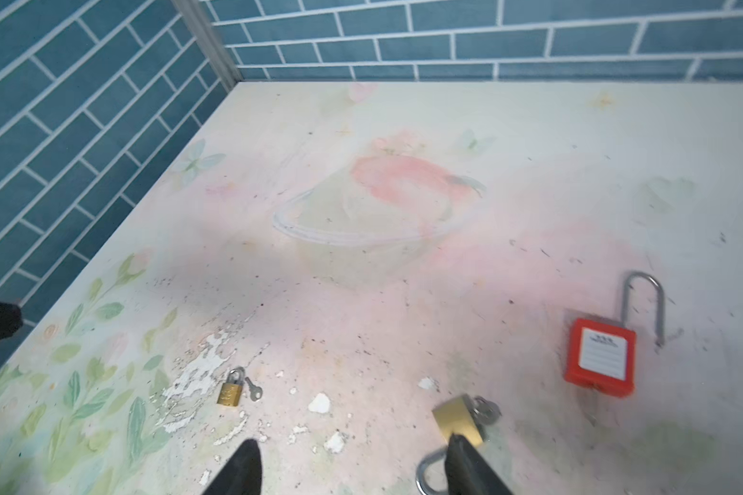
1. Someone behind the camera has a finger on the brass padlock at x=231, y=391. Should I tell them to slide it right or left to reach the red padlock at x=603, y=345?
Right
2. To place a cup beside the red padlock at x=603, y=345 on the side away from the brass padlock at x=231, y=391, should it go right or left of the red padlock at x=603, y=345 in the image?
Right
